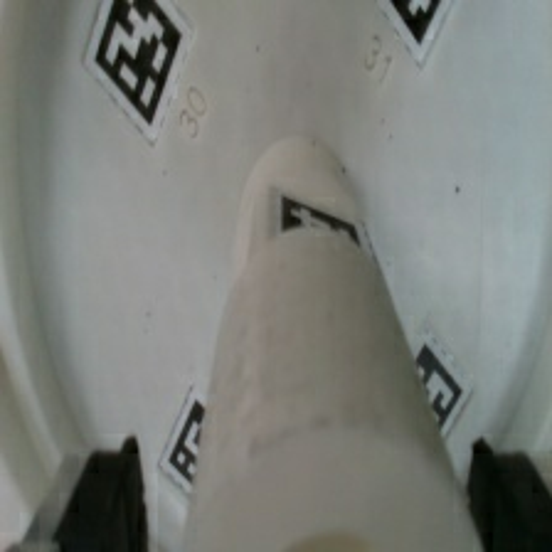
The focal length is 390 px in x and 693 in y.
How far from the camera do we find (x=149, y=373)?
0.472 ft

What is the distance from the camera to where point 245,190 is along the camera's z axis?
0.131 m

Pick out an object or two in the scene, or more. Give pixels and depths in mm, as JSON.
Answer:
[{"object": "leg", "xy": [309, 346], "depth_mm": 53}]

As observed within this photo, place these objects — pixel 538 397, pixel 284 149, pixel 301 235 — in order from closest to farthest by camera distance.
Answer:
pixel 301 235
pixel 284 149
pixel 538 397

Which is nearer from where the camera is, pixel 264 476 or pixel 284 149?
pixel 264 476

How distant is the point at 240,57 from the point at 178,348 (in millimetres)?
62

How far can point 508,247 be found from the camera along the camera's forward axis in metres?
0.138

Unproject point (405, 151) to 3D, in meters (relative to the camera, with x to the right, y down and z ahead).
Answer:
(0.042, -0.023, 0.130)

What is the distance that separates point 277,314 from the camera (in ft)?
0.200

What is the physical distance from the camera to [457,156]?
0.131 metres

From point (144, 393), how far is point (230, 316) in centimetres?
8.5

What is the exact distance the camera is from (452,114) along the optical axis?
0.420 ft

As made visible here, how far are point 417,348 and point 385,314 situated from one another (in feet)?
0.285

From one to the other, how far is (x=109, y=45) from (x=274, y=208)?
0.065 m

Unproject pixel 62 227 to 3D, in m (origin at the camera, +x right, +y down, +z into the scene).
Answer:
(-0.073, -0.008, 0.132)

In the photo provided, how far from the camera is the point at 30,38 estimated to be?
11.7 centimetres

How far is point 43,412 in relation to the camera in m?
0.137

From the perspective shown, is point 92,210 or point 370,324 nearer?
point 370,324
